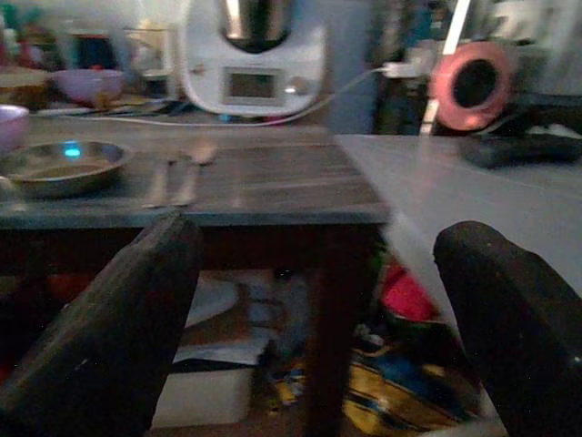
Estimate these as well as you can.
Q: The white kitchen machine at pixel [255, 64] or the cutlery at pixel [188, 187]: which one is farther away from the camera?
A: the white kitchen machine
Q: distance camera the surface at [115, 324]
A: 6.1 centimetres
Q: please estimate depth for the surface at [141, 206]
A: 40.1 centimetres
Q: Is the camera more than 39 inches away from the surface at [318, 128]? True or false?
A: false
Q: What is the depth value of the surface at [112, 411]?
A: 6.1 centimetres
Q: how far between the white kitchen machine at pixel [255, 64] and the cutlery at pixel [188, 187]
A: 42.5 centimetres
